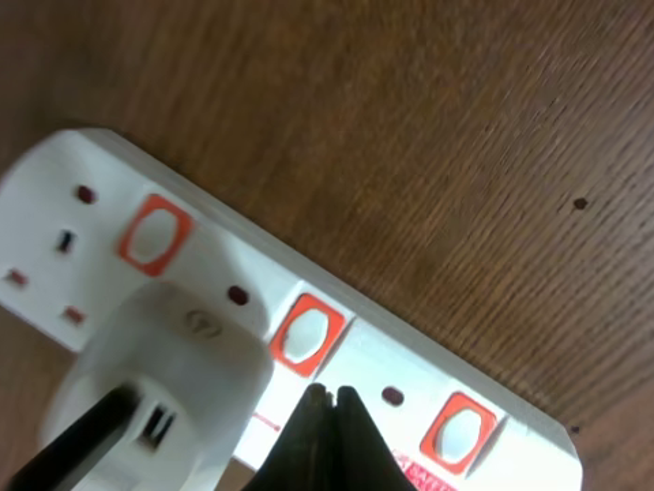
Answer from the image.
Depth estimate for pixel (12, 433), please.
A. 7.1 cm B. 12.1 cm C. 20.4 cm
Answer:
C
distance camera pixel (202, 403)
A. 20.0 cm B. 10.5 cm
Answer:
B
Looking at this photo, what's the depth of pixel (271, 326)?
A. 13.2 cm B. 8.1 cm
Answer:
A
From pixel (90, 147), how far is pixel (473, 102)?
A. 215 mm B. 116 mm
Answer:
B
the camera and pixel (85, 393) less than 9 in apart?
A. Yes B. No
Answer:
A
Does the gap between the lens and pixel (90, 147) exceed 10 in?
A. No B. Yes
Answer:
A
